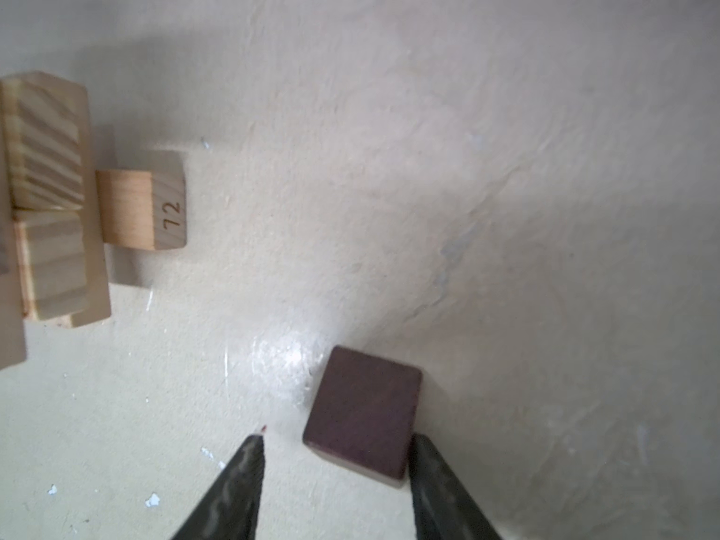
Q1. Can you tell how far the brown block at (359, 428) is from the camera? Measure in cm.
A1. about 9.2 cm

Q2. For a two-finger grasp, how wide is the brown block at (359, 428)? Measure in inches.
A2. about 1.2 in

